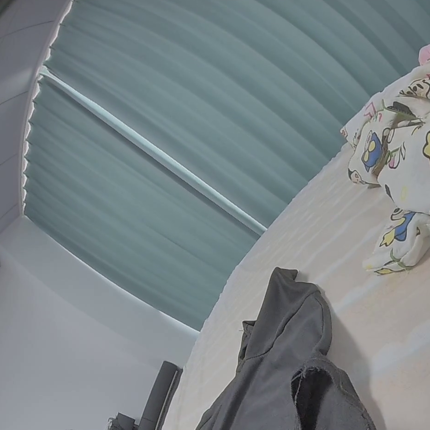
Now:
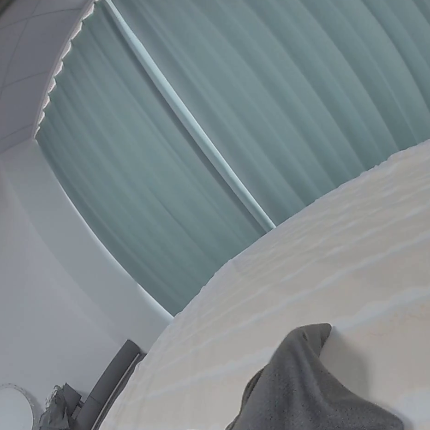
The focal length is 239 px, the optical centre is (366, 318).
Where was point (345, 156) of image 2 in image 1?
[309, 153]
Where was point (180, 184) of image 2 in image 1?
[175, 215]
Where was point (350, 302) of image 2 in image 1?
[305, 258]
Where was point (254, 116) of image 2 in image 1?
[222, 141]
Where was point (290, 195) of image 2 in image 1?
[272, 199]
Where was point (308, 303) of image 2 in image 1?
[289, 267]
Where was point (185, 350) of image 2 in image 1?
[225, 329]
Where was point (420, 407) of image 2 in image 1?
[318, 280]
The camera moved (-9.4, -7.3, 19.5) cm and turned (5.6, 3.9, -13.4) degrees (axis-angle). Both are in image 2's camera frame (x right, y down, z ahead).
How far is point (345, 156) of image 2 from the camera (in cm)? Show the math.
Match in image 1: (309, 153)
Lens distortion: too large to triangulate
Estimated depth ≈ 108.1 cm
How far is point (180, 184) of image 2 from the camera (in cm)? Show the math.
Match in image 1: (175, 215)
Lens distortion: too large to triangulate
Estimated depth ≈ 116.1 cm
